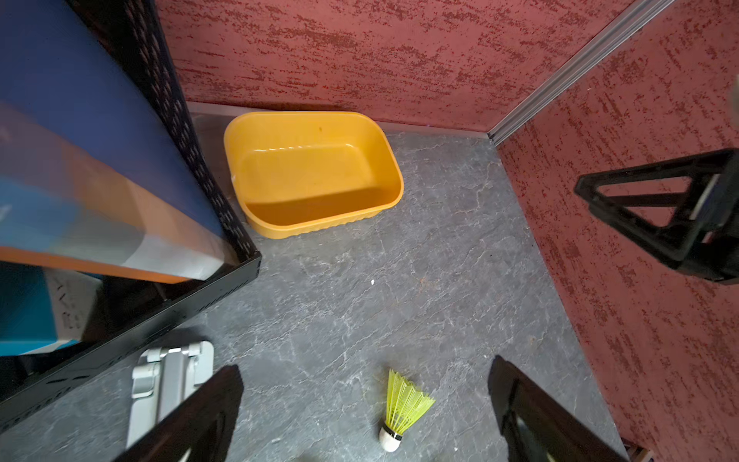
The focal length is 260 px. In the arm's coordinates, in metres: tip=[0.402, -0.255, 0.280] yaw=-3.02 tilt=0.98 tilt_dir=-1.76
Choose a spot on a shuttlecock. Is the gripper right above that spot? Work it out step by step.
Shuttlecock: at (409, 403)
Where the gripper would land: (276, 366)
Offset right in the picture ≈ 0.157 m
Offset up in the picture ≈ -0.038 m
Picture right, in the arm's axes = (cos(yaw), sin(yaw)) = (cos(-3.02), sin(-3.02)) = (-0.993, -0.121)
Picture up, in the arm's axes = (-sin(yaw), cos(yaw)) = (0.121, -0.993)
Move = offset right * picture right + offset up * picture up = 0.157 * (-0.993, -0.121) + (-0.038) * (0.121, -0.993) = (-0.160, 0.019) m
Goal = tip + move = (0.402, -0.255) + (-0.160, 0.019) = (0.242, -0.236) m
Distance to move = sqrt((-0.160)^2 + 0.019^2) = 0.161 m
Lined up (within 0.02 m)? 0.161 >= 0.02, so no
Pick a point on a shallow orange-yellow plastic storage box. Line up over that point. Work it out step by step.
Shallow orange-yellow plastic storage box: at (316, 175)
Where the gripper would land: (276, 366)
Offset right in the picture ≈ 0.029 m
Offset up in the picture ≈ 0.267 m
Picture right, in the arm's axes = (cos(yaw), sin(yaw)) = (cos(-3.02), sin(-3.02)) = (-0.993, -0.121)
Picture up, in the arm's axes = (-sin(yaw), cos(yaw)) = (0.121, -0.993)
Move = offset right * picture right + offset up * picture up = 0.029 * (-0.993, -0.121) + 0.267 * (0.121, -0.993) = (0.004, -0.269) m
Goal = tip + move = (0.402, -0.255) + (0.004, -0.269) = (0.406, -0.524) m
Distance to move = sqrt(0.004^2 + (-0.269)^2) = 0.269 m
Lined up already (within 0.02 m)? 0.269 >= 0.02, so no
